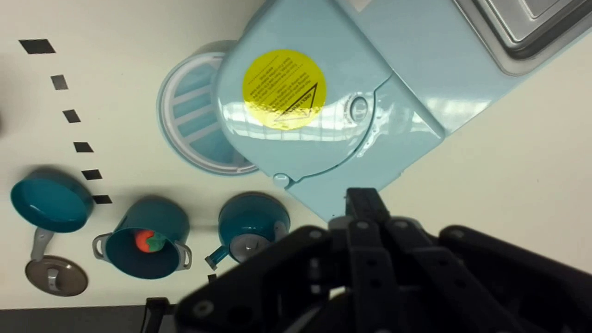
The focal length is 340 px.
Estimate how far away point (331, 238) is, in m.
0.12
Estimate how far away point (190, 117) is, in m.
0.31
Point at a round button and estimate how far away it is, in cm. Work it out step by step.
Pixel: (358, 109)
Edge pixels: (359, 96), (359, 122)
Size in the image = 122 - 96 = 26 px
True size ≈ 2.1 cm
Distance from the camera = focal length × true size / size in the image = 340 × 2.1 / 26 = 27.5 cm
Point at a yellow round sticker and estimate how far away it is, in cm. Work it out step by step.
Pixel: (284, 87)
Edge pixels: (243, 89), (326, 89)
Size in the image = 326 - 243 = 83 px
True size ≈ 6.4 cm
Distance from the camera = focal length × true size / size in the image = 340 × 6.4 / 83 = 26.2 cm
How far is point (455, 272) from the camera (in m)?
0.09
